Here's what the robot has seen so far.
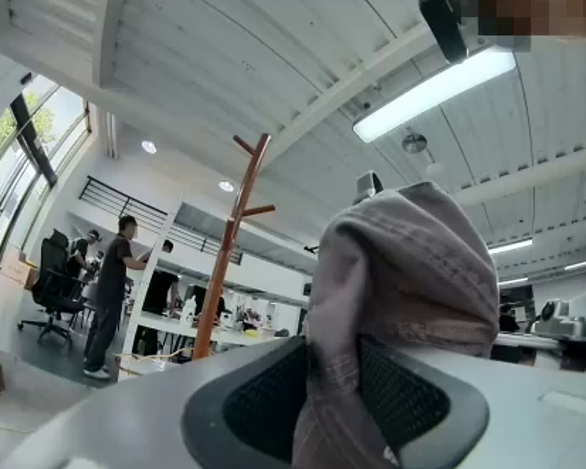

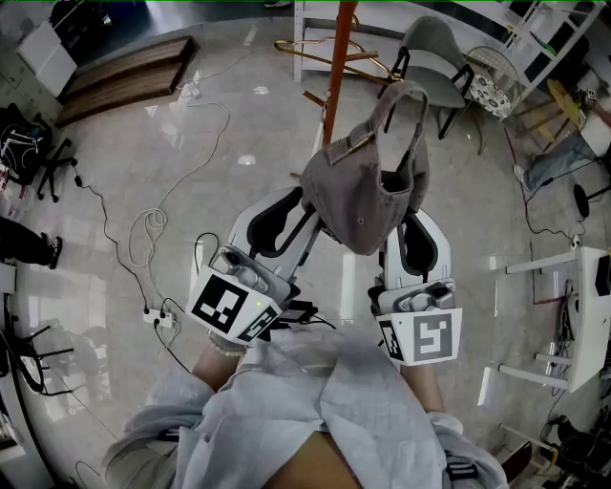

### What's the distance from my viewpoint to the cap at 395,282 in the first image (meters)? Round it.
0.1 m

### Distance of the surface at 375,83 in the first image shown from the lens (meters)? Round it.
1.2 m

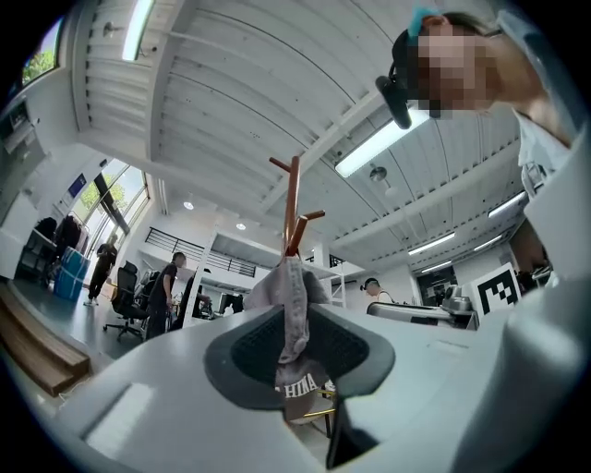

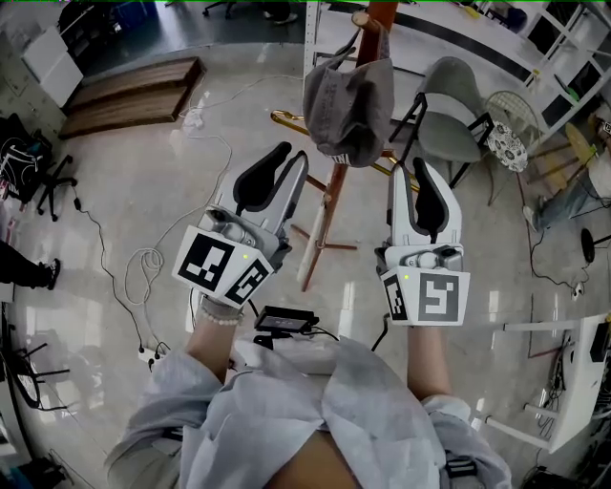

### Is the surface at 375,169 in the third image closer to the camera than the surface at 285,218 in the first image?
yes

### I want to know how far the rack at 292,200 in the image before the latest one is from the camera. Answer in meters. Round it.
0.4 m

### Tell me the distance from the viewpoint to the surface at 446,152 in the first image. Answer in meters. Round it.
1.8 m

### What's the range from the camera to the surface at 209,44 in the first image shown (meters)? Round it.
1.4 m

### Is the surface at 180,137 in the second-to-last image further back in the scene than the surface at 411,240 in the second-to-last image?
no

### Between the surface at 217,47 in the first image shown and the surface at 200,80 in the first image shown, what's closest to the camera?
the surface at 217,47 in the first image shown

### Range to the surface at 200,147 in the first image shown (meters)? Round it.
2.2 m

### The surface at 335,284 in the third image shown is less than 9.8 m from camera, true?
yes

